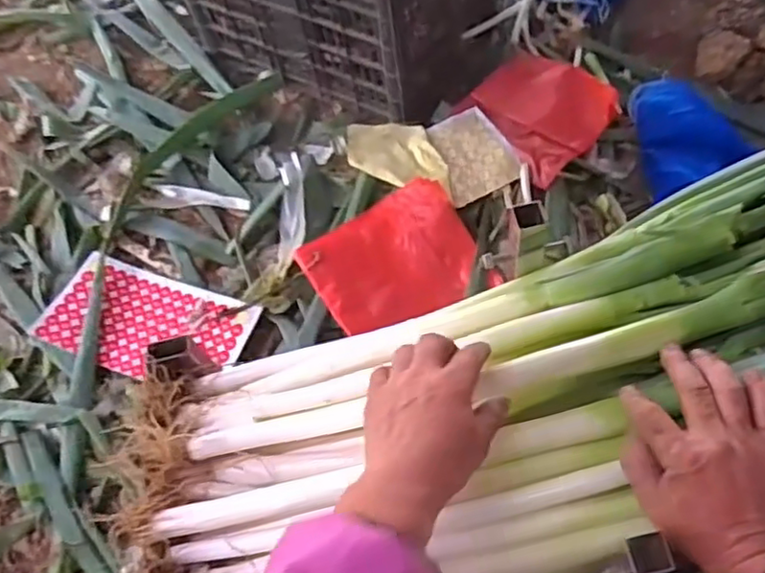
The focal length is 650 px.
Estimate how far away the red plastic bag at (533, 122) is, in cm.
109.6
